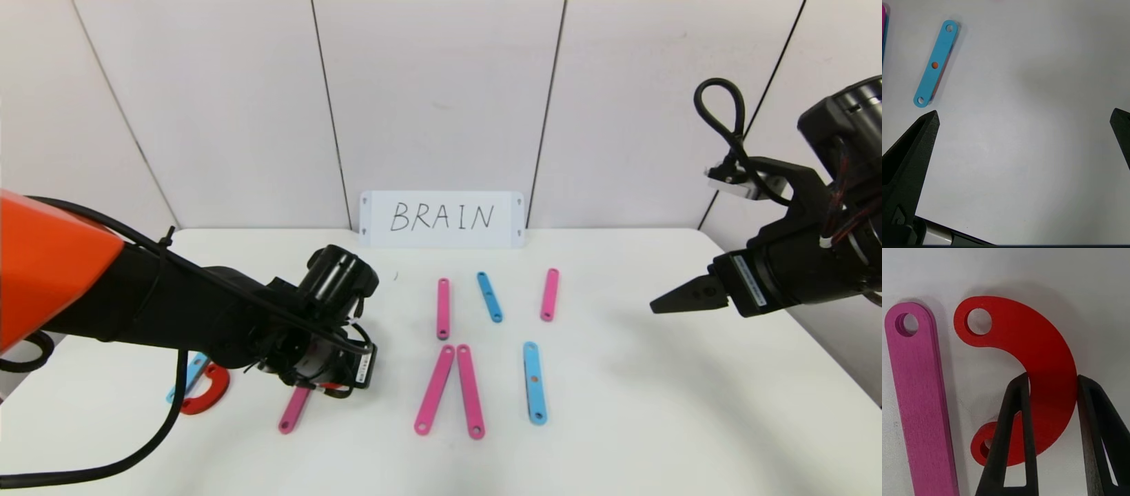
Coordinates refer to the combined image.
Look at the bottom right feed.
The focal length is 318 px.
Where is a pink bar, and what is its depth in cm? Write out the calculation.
Location: (921, 422)
Edges: (904, 439), (950, 433)
Span in pixels = √((950 − 904)² + (439 − 433)²) = 46 px
Actual span ≈ 2.0 cm
Depth = focal length × actual span / span in pixels = 318 × 2.0 / 46 = 13.8 cm
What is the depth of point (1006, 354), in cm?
13.1
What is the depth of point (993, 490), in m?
0.079
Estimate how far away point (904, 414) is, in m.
0.133
